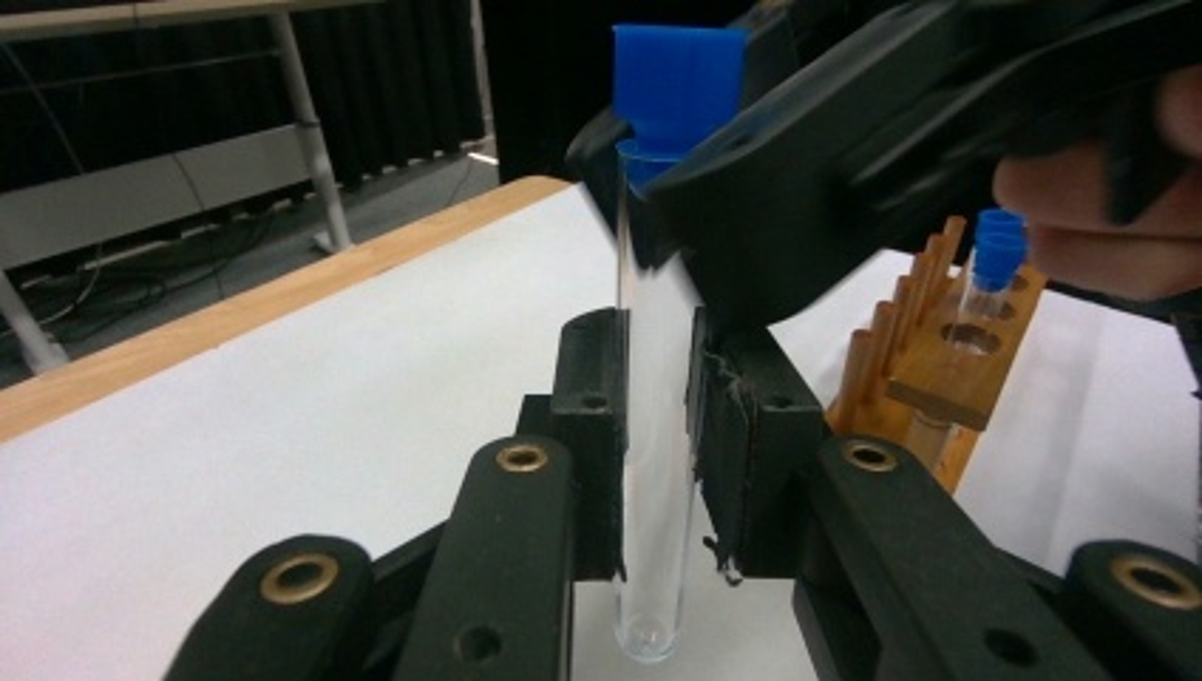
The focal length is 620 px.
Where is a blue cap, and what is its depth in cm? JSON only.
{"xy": [678, 89], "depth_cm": 6.4}
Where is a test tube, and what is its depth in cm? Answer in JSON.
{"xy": [653, 469], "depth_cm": 8.9}
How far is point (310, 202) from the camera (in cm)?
217.8
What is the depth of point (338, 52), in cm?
206.1
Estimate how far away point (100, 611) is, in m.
0.25
